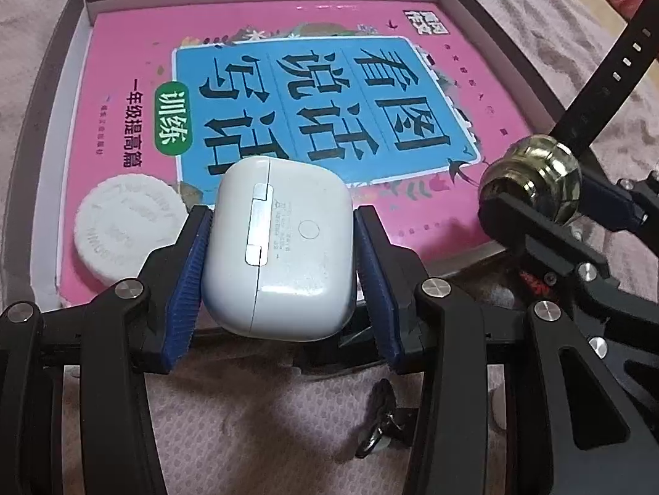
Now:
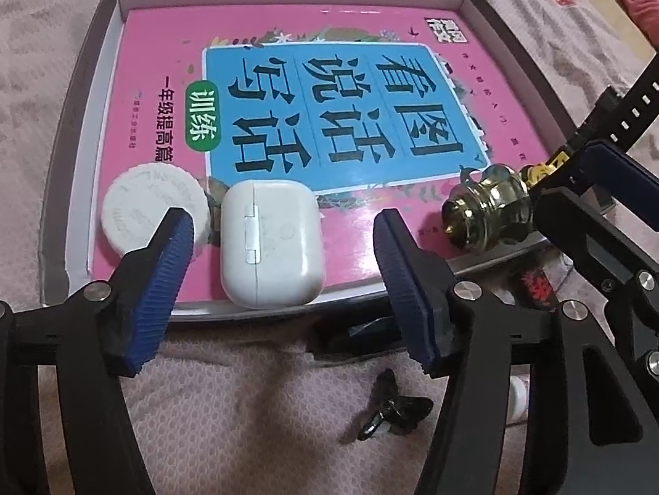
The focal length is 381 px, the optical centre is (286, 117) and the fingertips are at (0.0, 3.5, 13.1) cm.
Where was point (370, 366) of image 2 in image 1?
[364, 377]
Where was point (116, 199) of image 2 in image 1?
[90, 218]
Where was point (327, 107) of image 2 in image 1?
[304, 104]
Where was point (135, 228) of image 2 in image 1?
[112, 245]
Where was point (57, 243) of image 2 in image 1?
[20, 257]
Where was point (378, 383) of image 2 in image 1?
[374, 395]
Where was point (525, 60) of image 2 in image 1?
[510, 48]
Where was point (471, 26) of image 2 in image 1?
[452, 17]
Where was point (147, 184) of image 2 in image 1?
[120, 198]
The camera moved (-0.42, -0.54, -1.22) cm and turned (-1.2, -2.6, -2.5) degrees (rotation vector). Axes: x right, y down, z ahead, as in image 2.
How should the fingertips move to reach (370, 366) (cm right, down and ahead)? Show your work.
In image 1: (364, 377)
Lens distortion: too large to triangulate
Estimated depth: about 14.8 cm
Right of the camera: about 3.9 cm
Down from the camera: about 11.7 cm
From the fingertips = (right, down, depth) - fingertips = (3.9, 11.7, 14.8) - (0.0, 3.5, 13.1) = (3.9, 8.2, 1.7) cm
Would closing now pinch that exact spot? no
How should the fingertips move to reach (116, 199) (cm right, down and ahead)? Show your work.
In image 1: (90, 218)
Lens distortion: too large to triangulate
Estimated depth: about 15.4 cm
Right of the camera: about -7.5 cm
Down from the camera: about 3.6 cm
From the fingertips = (right, down, depth) - fingertips = (-7.5, 3.6, 15.4) - (0.0, 3.5, 13.1) = (-7.5, 0.1, 2.3) cm
Would closing now pinch that exact spot? no
